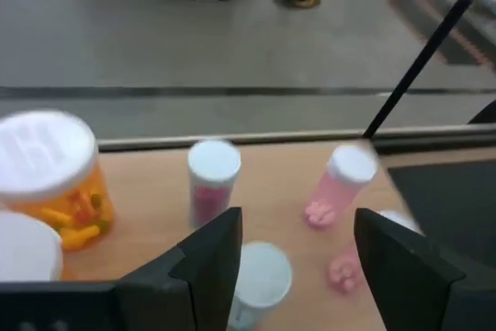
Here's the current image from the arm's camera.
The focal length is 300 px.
Input: Please work out how wide the pink-pill bottle at x=353, y=165 is. Tell me briefly.
Output: That'd be about 2.2cm.
Input: which is nearer, the pink-pill bottle at x=353, y=165 or the white cap at x=36, y=145
Tell me briefly.
Output: The white cap is closer.
